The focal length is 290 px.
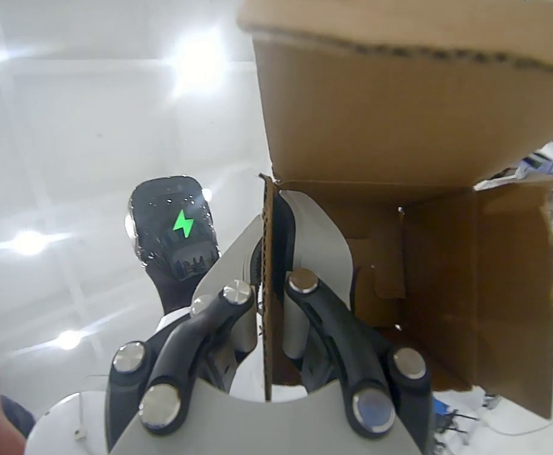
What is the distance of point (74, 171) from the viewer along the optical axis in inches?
143.68

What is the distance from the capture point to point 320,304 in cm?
8.4

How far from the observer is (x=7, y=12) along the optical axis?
264.8 centimetres

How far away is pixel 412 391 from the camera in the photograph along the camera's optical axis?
6.5 centimetres

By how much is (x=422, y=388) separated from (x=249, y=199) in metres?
5.092

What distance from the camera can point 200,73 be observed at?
3909mm

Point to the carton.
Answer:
[399,124]

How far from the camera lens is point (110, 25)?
10.406ft

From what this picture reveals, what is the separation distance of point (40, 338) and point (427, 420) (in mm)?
5528

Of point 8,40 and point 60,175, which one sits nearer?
point 8,40

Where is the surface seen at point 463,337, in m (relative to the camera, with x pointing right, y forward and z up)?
(0.094, 0.147, -0.055)

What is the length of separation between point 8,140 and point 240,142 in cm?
313.2

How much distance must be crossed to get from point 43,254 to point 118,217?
3.649ft

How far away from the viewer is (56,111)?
3.298 metres

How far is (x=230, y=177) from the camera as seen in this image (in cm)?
478.0

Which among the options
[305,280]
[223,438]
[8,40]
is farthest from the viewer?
[8,40]

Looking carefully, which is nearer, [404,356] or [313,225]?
[404,356]

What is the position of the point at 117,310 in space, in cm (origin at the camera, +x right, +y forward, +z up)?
(-250.2, 451.4, -133.8)
